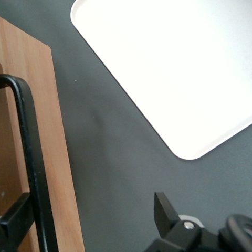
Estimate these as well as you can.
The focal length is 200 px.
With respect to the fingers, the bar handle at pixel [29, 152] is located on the left.
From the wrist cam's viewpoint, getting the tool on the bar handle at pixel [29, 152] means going up.
